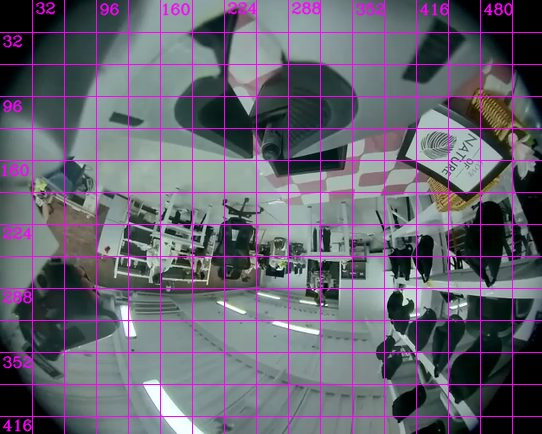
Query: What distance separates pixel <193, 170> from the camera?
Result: Roughly 1.30 meters.
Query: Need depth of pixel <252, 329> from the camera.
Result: Roughly 2.94 meters.
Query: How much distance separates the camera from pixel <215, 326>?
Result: Roughly 2.70 meters.
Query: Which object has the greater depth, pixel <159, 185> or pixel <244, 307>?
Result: Pixel <244, 307>.
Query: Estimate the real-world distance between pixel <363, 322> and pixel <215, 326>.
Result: Roughly 4.62 meters.
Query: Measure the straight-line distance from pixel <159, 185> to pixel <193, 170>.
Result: Roughly 0.95 meters.
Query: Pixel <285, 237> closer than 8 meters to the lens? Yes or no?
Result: Yes.
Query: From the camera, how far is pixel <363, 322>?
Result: Roughly 2.97 meters.
